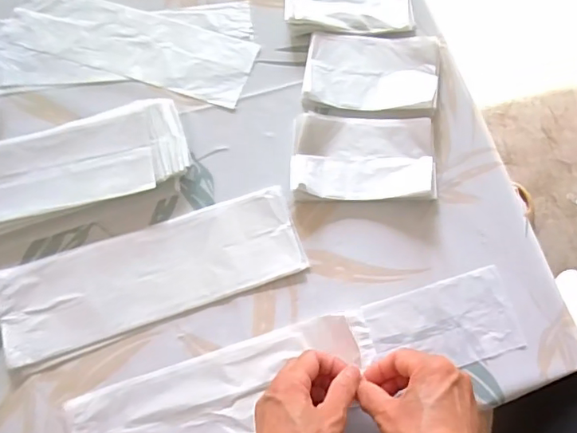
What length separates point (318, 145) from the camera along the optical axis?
1.616 ft

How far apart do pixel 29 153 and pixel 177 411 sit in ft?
0.855

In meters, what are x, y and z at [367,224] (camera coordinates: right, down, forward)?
(0.073, 0.007, 0.481)

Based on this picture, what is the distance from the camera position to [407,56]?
0.508 metres

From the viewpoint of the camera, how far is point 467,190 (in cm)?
47.8

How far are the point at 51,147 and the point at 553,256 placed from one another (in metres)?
0.790

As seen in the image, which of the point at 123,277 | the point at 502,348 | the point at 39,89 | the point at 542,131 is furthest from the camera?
the point at 542,131

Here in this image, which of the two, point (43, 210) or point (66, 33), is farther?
point (66, 33)

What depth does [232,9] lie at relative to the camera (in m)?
0.551

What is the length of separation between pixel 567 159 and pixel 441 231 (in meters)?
0.595

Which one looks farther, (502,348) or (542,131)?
(542,131)

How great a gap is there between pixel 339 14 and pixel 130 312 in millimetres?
339

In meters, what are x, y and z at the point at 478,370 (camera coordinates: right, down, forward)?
(0.161, 0.130, 0.439)

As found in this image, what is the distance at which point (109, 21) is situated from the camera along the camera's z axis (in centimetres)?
55.7

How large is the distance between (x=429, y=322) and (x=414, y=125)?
0.178m

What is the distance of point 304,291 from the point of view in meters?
0.469

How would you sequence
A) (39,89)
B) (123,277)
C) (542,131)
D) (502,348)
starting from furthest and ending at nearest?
(542,131), (39,89), (123,277), (502,348)

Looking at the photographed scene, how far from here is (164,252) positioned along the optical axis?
0.488 m

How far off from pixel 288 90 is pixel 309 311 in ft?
0.703

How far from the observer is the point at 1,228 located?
0.492 m

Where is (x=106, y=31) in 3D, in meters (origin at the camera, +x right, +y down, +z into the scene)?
(-0.178, -0.184, 0.553)

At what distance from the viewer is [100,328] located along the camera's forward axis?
0.478 m

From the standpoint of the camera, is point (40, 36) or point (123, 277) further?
point (40, 36)
